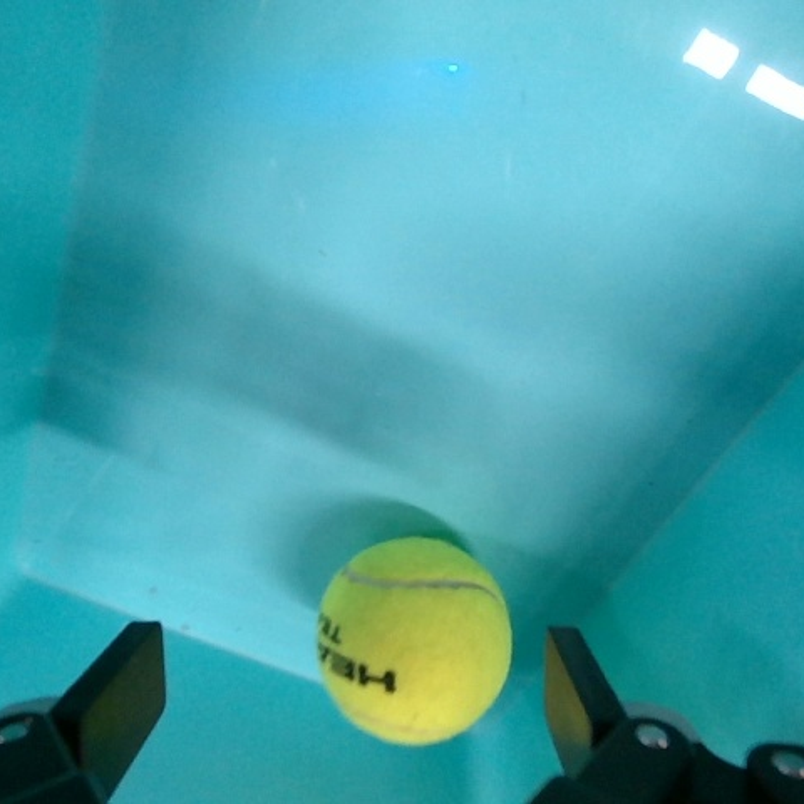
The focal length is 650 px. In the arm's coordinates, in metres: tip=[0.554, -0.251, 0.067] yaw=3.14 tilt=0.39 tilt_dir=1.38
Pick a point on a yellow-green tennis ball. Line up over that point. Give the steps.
Yellow-green tennis ball: pixel (416, 620)
Spot straight below the gripper: (383, 487)
Error right in the image: about 0.014 m
Error up in the image: about -0.014 m
Image right, in the arm's axes = (cos(yaw), sin(yaw)) = (cos(3.14), sin(3.14)) = (-1.000, 0.002)
Image up, in the arm's axes = (-sin(yaw), cos(yaw)) = (-0.002, -1.000)
Move = error right * image right + error up * image up = 0.014 * (-1.000, 0.002) + (-0.014) * (-0.002, -1.000) = (-0.014, 0.014) m
Goal = tip + move = (0.554, -0.251) + (-0.014, 0.014) = (0.540, -0.237) m
Distance to move = sqrt((-0.014)^2 + 0.014^2) = 0.01980 m
Lined up to begin with (within 0.02 m)? 0.01980 < 0.02, so yes
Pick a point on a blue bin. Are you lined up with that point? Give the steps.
Blue bin: pixel (248, 292)
Spot straight below the gripper: (383, 487)
Error right in the image: about -0.037 m
Error up in the image: about 0.069 m
Image right, in the arm's axes = (cos(yaw), sin(yaw)) = (cos(3.14), sin(3.14)) = (-1.000, 0.002)
Image up, in the arm's axes = (-sin(yaw), cos(yaw)) = (-0.002, -1.000)
Move = error right * image right + error up * image up = -0.037 * (-1.000, 0.002) + 0.069 * (-0.002, -1.000) = (0.037, -0.069) m
Goal = tip + move = (0.554, -0.251) + (0.037, -0.069) = (0.591, -0.320) m
Distance to move = sqrt(0.037^2 + (-0.069)^2) = 0.078 m
Lined up (within 0.02 m)? 0.078 >= 0.02, so no
